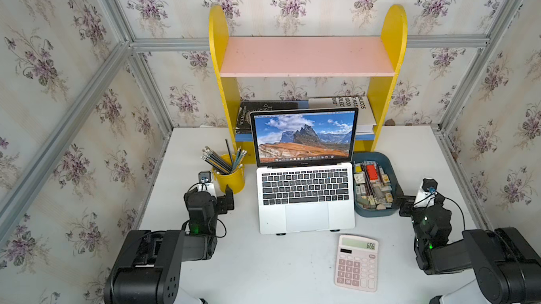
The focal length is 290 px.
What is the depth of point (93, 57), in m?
0.82
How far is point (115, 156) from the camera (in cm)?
91.9
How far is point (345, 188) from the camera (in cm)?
92.6
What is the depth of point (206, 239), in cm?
69.7
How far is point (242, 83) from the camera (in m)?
1.12
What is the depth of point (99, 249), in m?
0.84
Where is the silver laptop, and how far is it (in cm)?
(305, 158), 90.6 cm
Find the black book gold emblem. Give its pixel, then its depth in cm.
(246, 106), 106.8 cm
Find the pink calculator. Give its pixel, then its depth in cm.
(359, 251), 86.5 cm
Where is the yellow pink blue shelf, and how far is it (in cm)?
(237, 55), 85.6 cm
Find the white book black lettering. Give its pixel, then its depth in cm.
(366, 123), 99.5 cm
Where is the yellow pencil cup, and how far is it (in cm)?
(235, 179), 96.2 cm
